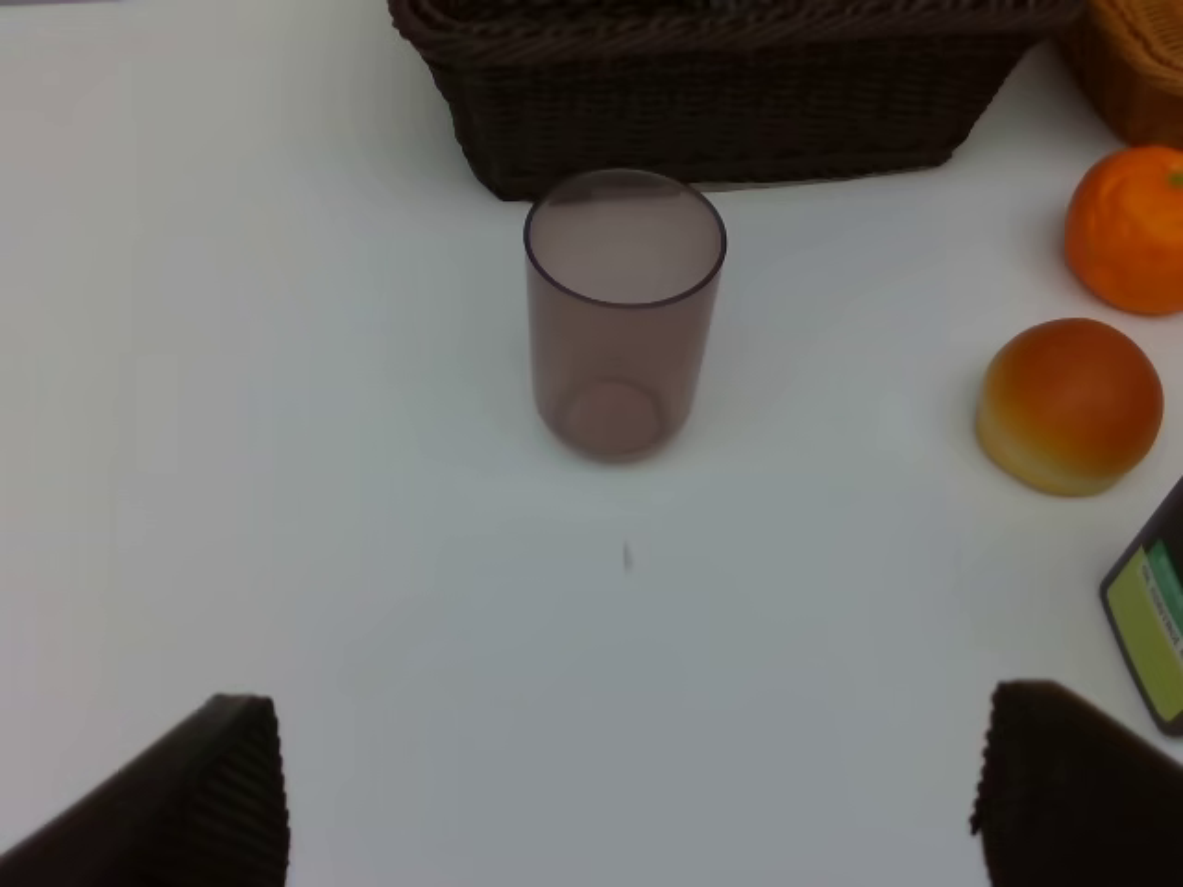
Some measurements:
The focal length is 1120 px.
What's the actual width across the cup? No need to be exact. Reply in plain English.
My estimate is 0.06 m.
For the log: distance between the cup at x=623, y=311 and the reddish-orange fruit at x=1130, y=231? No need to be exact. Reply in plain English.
I get 0.25 m.
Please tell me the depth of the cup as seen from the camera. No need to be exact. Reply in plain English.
Maybe 0.35 m.
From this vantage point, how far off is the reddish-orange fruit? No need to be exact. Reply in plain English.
That's 0.47 m.
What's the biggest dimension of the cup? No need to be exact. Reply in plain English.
Roughly 0.11 m.
